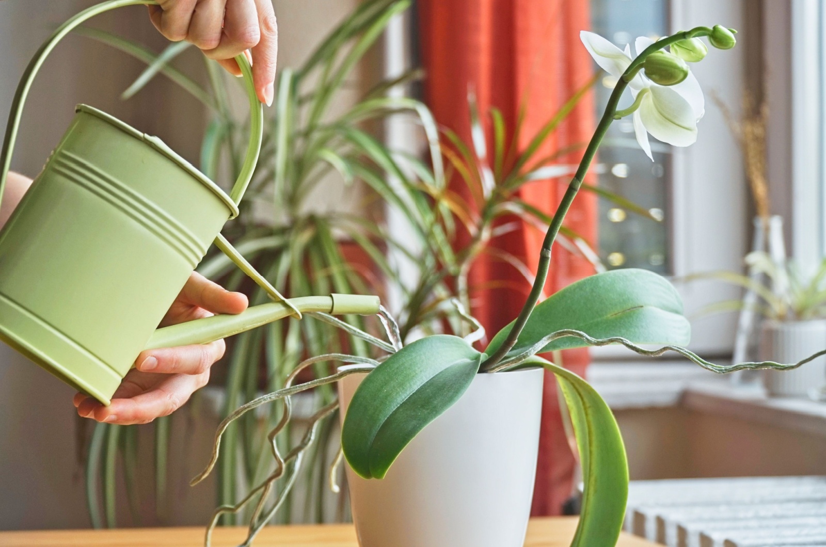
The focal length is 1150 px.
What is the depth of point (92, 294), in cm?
61.3
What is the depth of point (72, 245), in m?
0.612
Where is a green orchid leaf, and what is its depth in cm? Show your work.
Position in the image: (607, 313)
Edges: (493, 338), (681, 303)
Apparent size = √((681 - 493)² + (338 - 303)²) = 191 px
Actual size ≈ 12.4 cm
Depth = focal length × actual size / apparent size = 1150 × 12.4 / 191 = 74.7 cm
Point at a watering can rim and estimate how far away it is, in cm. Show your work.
Position in the image: (163, 150)
Edges: (78, 104), (238, 210)
Apparent size = √((238 - 78)² + (210 - 104)²) = 192 px
Actual size ≈ 10.4 cm
Depth = focal length × actual size / apparent size = 1150 × 10.4 / 192 = 62.3 cm
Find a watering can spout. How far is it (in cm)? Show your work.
Position in the image: (258, 319)
Edges: (148, 340), (377, 298)
Apparent size = √((377 - 148)² + (340 - 298)²) = 233 px
Actual size ≈ 13.9 cm
Depth = focal length × actual size / apparent size = 1150 × 13.9 / 233 = 68.6 cm
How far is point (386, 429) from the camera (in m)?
0.627
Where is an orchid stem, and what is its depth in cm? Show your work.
Position in the image: (576, 190)
Edges: (487, 371), (697, 27)
Apparent size = √((697 - 487)² + (371 - 27)²) = 403 px
Actual size ≈ 22.7 cm
Depth = focal length × actual size / apparent size = 1150 × 22.7 / 403 = 64.8 cm
